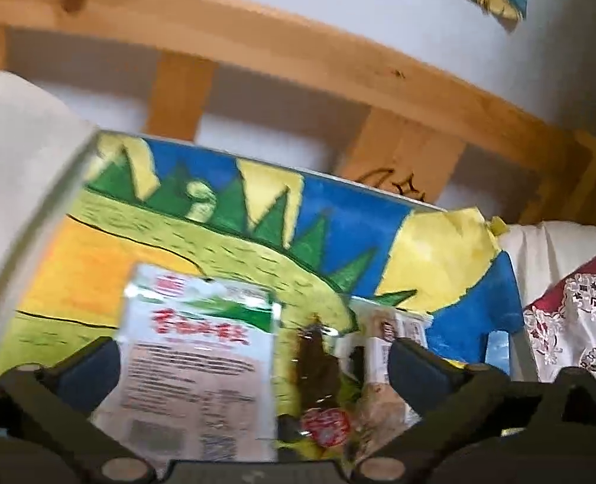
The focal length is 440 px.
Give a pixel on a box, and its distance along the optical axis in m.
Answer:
(346, 210), 0.360 m

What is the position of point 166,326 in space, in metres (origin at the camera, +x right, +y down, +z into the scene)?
(-0.078, 0.051, 0.252)

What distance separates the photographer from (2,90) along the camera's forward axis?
0.27 metres

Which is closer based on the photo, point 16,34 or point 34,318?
point 34,318

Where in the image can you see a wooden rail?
(252, 39)

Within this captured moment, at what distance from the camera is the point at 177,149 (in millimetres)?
334

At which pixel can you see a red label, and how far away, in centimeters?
[326, 428], 23.2 centimeters

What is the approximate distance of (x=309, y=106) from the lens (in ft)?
1.29

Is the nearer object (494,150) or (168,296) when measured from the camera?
(168,296)

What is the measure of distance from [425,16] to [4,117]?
0.41 meters

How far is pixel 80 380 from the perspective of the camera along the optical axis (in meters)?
0.10

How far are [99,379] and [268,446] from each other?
135 mm

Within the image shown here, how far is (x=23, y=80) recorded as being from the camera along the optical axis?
0.949 feet

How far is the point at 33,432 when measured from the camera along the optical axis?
0.211 ft

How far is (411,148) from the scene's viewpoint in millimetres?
415

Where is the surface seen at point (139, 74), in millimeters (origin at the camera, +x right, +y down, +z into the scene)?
(-134, -144, 340)

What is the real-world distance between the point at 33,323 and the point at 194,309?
0.338 feet

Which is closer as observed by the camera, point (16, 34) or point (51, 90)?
point (16, 34)

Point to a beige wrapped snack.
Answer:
(382, 396)

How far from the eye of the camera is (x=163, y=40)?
0.31 m

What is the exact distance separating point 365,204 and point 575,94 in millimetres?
381
